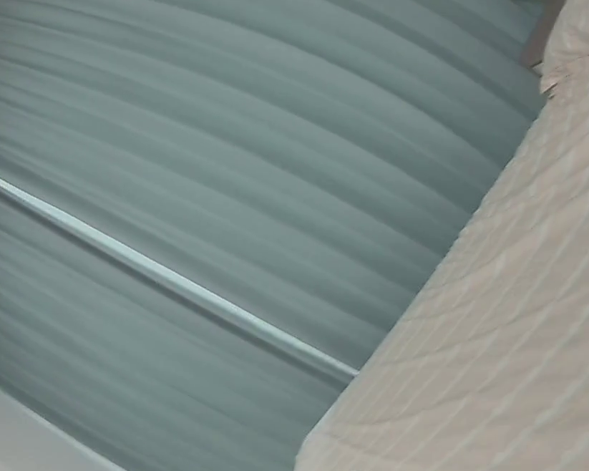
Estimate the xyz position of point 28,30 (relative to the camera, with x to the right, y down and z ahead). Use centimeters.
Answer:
(-122.0, -103.5, 146.9)

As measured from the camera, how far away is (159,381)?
1.823m

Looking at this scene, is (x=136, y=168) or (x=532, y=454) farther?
(x=136, y=168)

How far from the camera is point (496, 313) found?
640mm

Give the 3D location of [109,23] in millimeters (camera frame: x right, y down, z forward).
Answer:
(-754, -920, 1413)

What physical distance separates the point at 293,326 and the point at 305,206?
20.82 inches

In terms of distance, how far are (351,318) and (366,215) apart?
1.456 feet

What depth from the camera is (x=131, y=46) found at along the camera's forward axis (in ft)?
4.674

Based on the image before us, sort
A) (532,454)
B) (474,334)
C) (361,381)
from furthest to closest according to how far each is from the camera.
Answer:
(361,381) > (474,334) > (532,454)

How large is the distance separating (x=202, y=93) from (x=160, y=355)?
125.5cm

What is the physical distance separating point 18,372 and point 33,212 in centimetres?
121.1

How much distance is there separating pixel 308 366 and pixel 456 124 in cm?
117.4

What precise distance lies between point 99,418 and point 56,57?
2.035m

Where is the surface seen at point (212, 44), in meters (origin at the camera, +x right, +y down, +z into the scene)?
(-0.302, -0.737, 1.378)

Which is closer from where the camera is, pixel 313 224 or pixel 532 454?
pixel 532 454

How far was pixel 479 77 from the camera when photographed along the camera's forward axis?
1.264 meters

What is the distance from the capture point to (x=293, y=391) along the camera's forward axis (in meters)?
1.678

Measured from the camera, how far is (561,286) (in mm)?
501

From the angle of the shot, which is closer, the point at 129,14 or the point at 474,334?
the point at 474,334

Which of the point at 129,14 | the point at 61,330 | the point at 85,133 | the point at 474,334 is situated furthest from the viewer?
the point at 61,330

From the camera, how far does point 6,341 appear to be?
6.507 feet

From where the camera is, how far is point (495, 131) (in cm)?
128.8

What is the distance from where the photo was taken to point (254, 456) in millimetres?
1842
